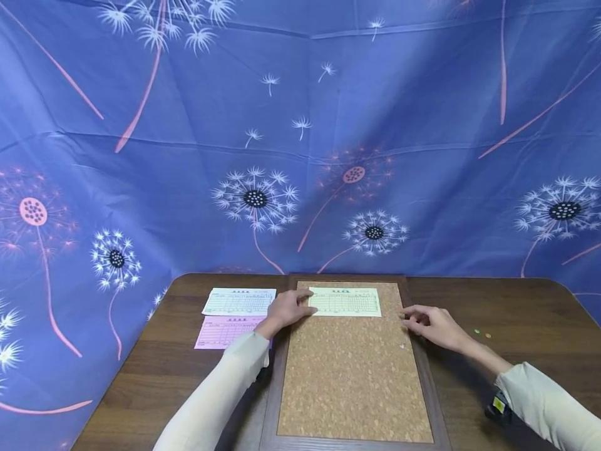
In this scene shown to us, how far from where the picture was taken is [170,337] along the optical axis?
66.3 cm

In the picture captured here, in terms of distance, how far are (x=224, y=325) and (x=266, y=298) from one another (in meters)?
0.118

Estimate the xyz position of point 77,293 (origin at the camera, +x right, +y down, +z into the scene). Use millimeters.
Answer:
(-354, 119, 477)

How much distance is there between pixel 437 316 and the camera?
535 mm

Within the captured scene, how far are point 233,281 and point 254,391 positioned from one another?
325 millimetres

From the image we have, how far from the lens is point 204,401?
1.330ft

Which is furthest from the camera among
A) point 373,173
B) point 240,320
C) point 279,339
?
point 240,320

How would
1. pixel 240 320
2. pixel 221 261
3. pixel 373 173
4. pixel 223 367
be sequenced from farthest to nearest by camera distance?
pixel 221 261
pixel 240 320
pixel 373 173
pixel 223 367

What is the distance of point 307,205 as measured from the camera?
0.583 metres

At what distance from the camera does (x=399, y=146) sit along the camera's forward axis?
48.4 cm

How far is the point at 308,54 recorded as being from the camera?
404 millimetres

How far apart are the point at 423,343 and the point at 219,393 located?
410 mm

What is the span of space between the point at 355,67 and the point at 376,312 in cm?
53.9

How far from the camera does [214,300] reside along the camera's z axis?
2.412ft

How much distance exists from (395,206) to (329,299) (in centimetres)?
29.3

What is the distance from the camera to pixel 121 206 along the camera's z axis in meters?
0.595

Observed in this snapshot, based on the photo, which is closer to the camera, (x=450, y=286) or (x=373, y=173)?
(x=373, y=173)

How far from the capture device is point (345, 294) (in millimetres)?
708

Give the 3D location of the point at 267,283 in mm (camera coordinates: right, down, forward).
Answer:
(-87, 173, 785)

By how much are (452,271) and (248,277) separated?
1.791ft

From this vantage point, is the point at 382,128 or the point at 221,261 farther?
the point at 221,261

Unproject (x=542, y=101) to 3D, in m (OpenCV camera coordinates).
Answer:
(0.373, -0.212, 0.432)

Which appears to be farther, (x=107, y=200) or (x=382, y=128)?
(x=107, y=200)
